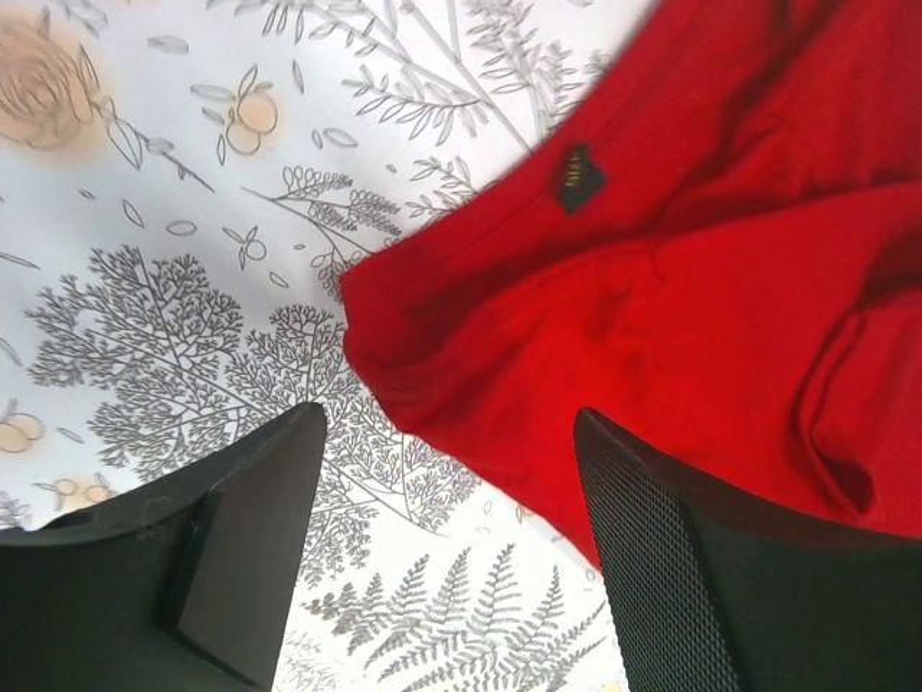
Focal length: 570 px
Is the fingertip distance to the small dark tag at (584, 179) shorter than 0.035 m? No.
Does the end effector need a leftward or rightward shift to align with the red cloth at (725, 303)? Right.
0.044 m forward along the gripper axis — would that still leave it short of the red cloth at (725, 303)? Yes.
